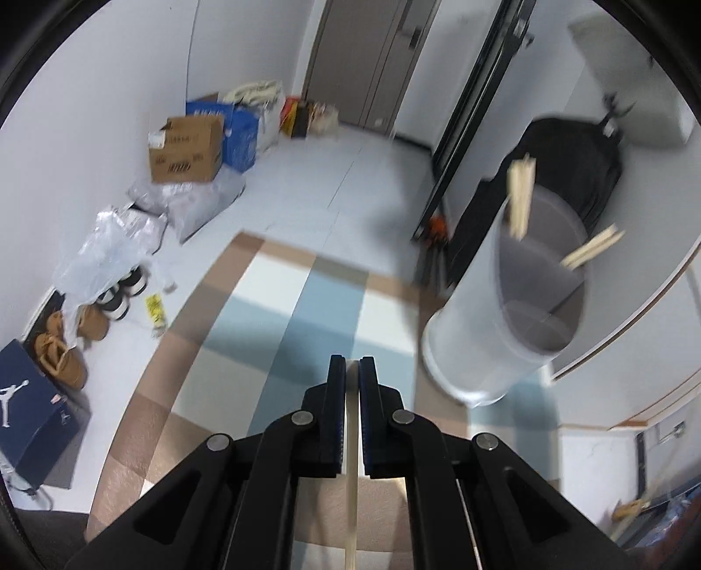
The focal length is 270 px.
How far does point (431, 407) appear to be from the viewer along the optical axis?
23.2cm

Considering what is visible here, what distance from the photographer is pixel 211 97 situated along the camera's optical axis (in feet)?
2.845

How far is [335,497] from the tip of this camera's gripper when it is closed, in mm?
118

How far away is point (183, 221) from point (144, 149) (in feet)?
1.229

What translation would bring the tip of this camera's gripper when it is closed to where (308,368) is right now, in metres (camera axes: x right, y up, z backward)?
(-0.035, -0.024, -0.096)

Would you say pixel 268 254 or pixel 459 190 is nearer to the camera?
pixel 268 254

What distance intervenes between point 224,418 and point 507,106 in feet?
4.133

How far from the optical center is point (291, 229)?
0.960 m

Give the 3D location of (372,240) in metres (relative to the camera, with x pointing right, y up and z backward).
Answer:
(0.091, 0.234, -1.040)

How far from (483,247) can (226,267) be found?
0.246 m

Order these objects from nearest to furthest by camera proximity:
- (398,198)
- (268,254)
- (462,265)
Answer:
(268,254) → (462,265) → (398,198)

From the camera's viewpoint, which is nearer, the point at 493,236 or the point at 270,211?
the point at 493,236

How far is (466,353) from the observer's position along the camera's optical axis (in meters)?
0.202

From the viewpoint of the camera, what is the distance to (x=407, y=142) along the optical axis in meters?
2.026

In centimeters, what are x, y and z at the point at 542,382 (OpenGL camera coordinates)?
(25.7, -10.8, -28.0)

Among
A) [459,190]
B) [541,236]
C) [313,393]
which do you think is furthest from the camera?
[459,190]

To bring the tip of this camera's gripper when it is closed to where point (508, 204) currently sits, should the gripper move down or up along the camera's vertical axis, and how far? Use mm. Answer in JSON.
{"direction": "up", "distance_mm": 110}

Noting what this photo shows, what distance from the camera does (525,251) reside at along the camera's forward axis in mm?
179

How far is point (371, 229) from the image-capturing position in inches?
42.77

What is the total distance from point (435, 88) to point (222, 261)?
2262 mm

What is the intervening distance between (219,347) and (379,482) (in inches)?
6.88

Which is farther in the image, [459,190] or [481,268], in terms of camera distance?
[459,190]

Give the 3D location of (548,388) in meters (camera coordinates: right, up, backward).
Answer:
(0.267, -0.117, -0.276)

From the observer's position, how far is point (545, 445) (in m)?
0.221

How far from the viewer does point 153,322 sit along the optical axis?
0.591 meters

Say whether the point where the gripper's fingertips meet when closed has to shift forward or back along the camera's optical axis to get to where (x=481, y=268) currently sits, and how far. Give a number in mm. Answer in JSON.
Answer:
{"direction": "forward", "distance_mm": 45}

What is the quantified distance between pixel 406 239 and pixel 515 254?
3.128 feet
